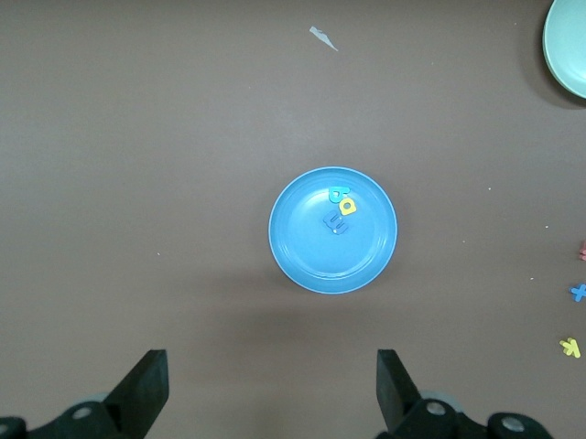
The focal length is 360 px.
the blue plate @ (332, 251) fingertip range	41 centimetres
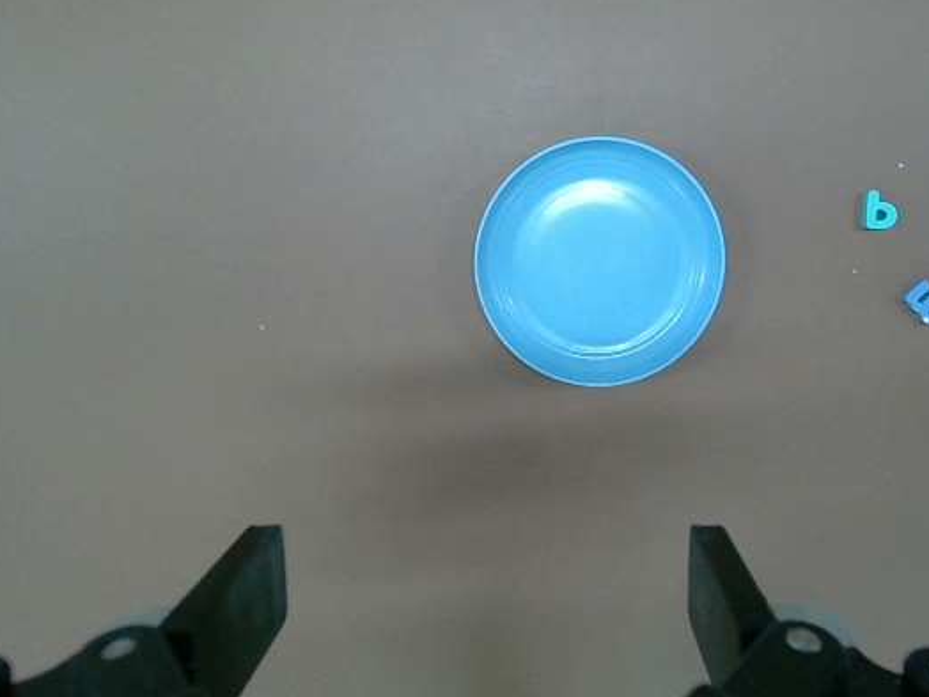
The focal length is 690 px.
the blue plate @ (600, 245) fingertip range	41 centimetres
